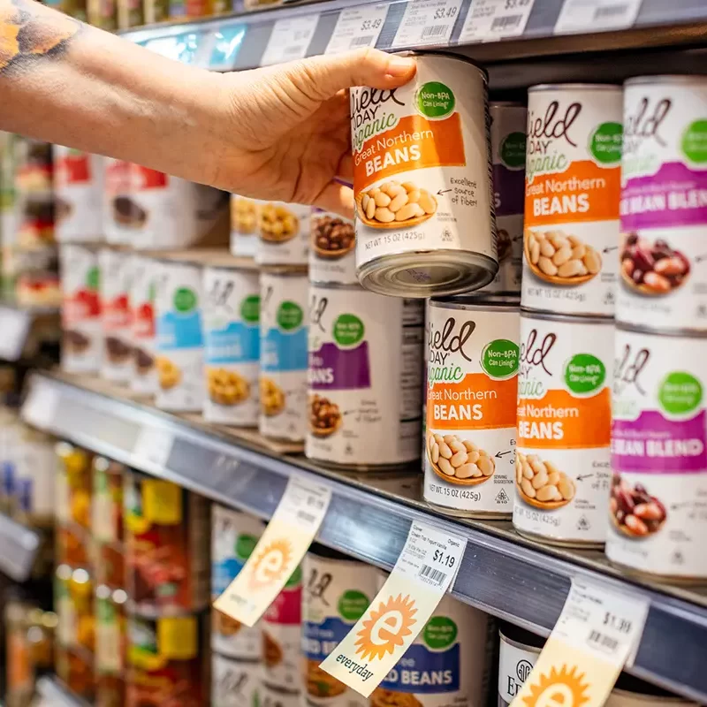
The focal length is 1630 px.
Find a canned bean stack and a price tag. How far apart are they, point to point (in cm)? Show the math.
Canned bean stack: pixel (566, 314), depth ≈ 78.0 cm
Price tag: pixel (398, 609), depth ≈ 83.6 cm
Gap across the image ≈ 17.0 cm
Depth gap = 83.6 - 78.0 = 5.6 cm
Straight-line distance = √(gap across the image² + depth gap²) = √(17.0² + 5.6²) = 17.9 cm
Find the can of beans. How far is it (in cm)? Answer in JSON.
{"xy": [423, 182], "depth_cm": 78.3}
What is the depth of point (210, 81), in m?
0.88
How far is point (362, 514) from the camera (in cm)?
90.0
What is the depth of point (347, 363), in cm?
94.6
